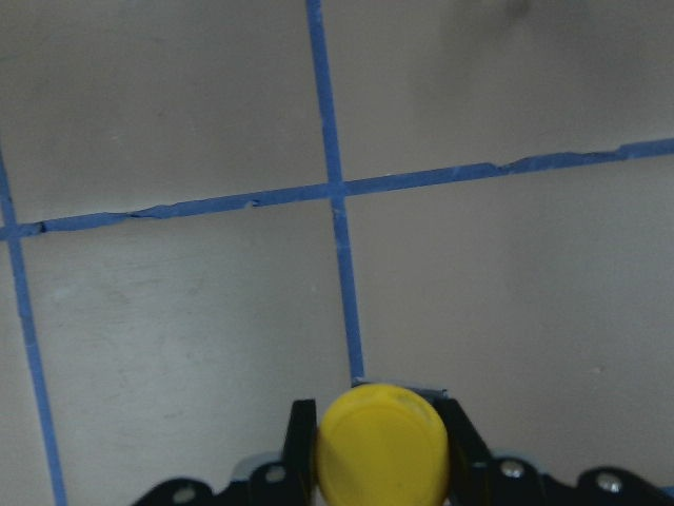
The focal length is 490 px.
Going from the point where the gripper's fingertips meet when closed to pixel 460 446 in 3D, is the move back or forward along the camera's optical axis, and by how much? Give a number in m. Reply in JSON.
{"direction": "back", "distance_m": 0.032}

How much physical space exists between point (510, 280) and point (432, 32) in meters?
0.17

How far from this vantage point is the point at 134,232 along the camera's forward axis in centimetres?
34.7

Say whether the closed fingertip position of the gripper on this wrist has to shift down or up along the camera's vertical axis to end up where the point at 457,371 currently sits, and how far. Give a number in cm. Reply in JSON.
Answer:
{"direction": "down", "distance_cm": 2.5}

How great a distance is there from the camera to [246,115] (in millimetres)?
332

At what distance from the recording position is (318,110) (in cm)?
32.8

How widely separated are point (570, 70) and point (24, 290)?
41.1 cm

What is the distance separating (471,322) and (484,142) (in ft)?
0.40

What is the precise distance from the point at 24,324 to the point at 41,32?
0.21m

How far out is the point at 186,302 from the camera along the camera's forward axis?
35.0 cm

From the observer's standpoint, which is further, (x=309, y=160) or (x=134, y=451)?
(x=134, y=451)

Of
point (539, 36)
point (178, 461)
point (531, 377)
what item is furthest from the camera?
point (178, 461)

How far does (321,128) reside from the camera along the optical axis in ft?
1.08

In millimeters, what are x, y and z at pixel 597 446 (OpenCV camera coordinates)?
(179, 138, 341)

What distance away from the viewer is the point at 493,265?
1.089 ft

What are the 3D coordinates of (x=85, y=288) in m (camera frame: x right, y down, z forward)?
(-0.188, 0.028, 0.355)

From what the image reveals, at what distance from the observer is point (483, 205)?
0.33m

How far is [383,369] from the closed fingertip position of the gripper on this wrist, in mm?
189

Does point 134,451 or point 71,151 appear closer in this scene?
point 71,151

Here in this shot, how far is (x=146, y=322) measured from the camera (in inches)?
13.95

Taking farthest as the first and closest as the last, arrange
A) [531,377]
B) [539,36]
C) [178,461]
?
[178,461]
[531,377]
[539,36]

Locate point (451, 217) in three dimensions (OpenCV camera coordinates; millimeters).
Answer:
(73, -22, 330)

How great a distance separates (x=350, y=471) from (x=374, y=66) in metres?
0.26

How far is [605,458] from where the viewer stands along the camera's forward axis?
1.122 ft

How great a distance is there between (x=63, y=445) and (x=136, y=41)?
0.993ft

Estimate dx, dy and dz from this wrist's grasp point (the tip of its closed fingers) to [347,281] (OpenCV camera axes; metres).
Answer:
(-0.008, -0.038, 0.181)
